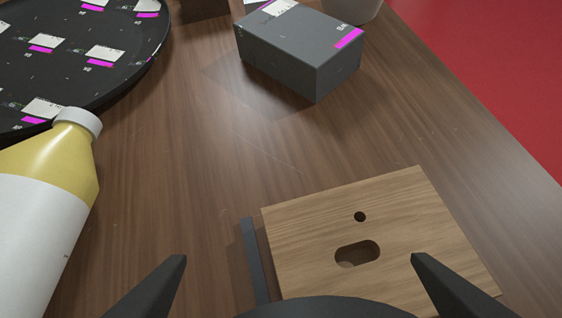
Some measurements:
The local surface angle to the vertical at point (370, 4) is 13°.
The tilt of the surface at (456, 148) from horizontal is 0°.
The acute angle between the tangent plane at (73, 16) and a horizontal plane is 0°.
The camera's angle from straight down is 35°.
